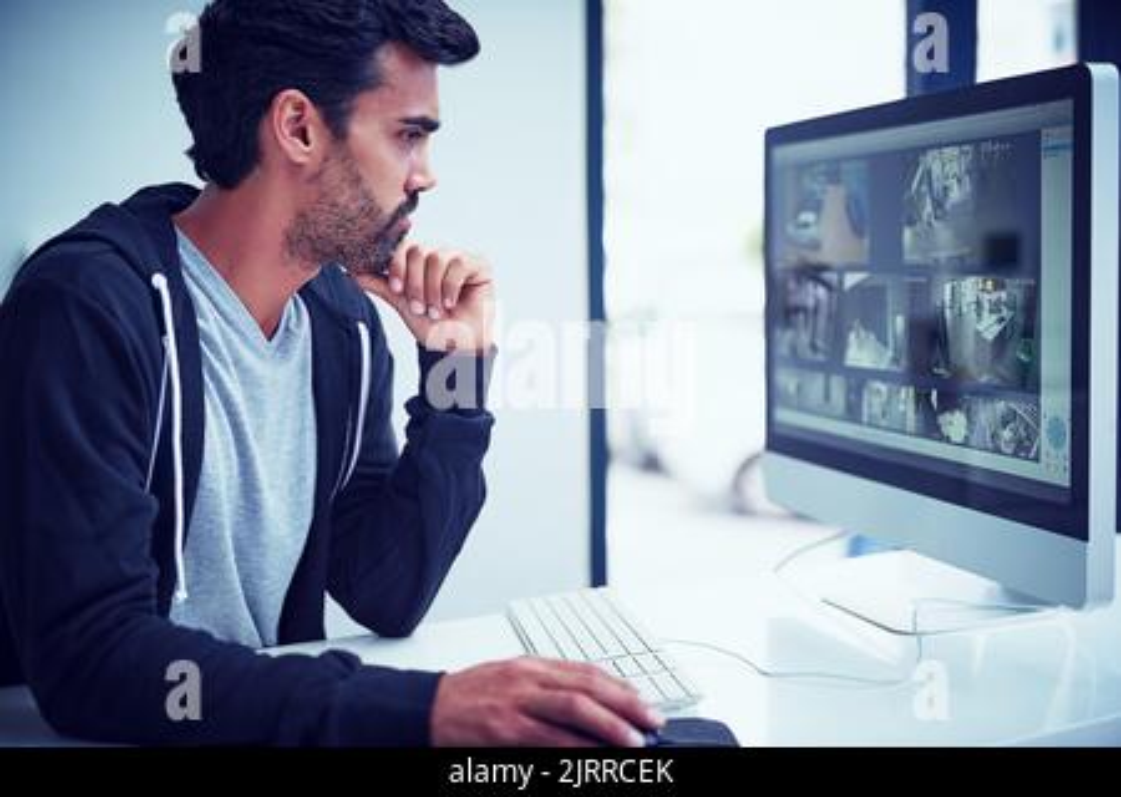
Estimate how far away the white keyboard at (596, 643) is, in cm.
96.1
